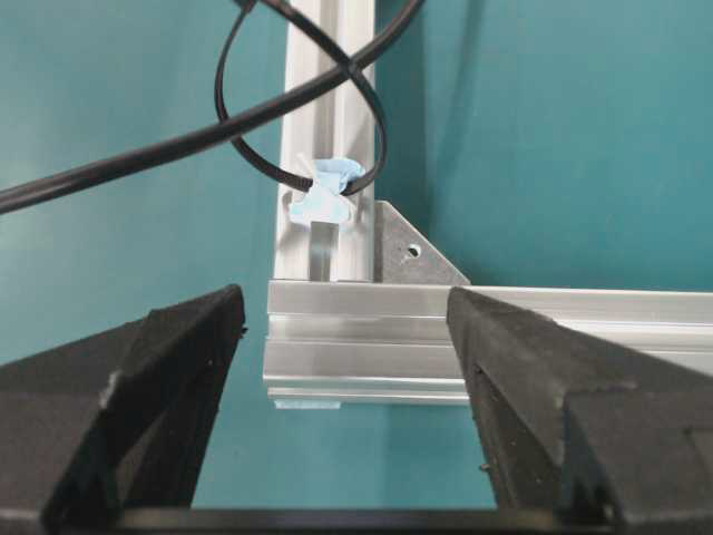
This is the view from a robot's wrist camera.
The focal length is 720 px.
Which is the closer of the two, the surface at [254, 175] or the surface at [240, 484]?
=> The surface at [240, 484] is nearer.
Give me the depth of the surface at [211, 100]. I need it in centimeters. Roughly is fine.
=> Approximately 27 centimeters.
depth of the surface at [693, 163]
I need it in centimeters. Roughly is fine.
=> Roughly 26 centimeters.
what depth is the surface at [36, 96] at
I need it in centimeters. Roughly is fine.
=> Around 27 centimeters.
Estimate the distance that separates the surface at [211, 100] and the surface at [137, 21]. I need it in centimeters. Roughly is fine.
=> Around 5 centimeters.
